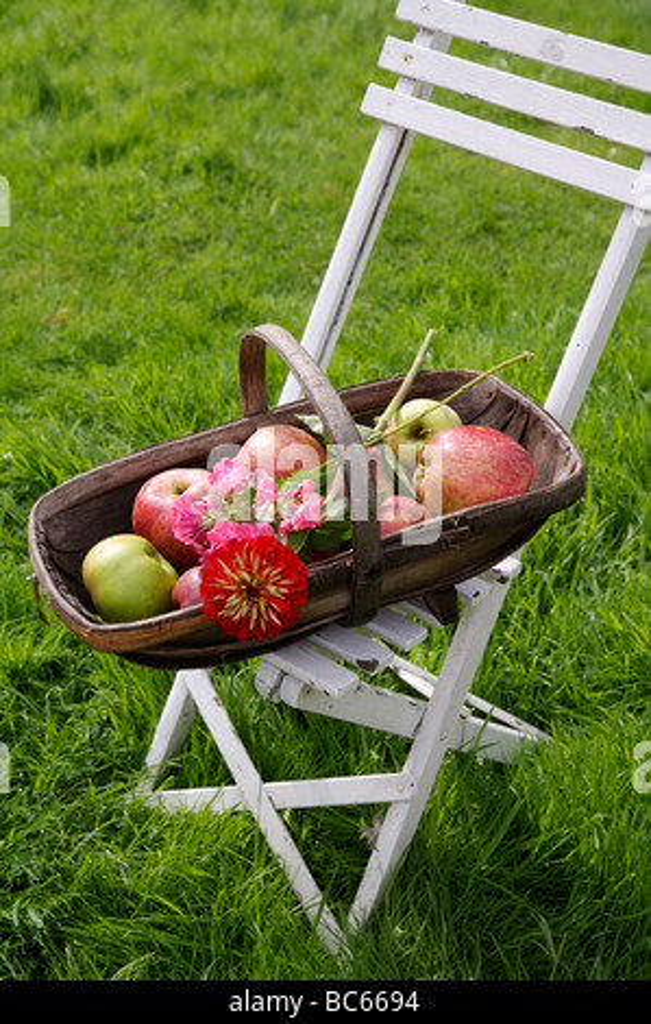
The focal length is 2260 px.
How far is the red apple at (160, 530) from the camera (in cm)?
165.3
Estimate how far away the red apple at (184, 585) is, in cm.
159.9
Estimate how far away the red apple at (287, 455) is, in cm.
167.0
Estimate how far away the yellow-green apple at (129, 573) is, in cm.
159.6
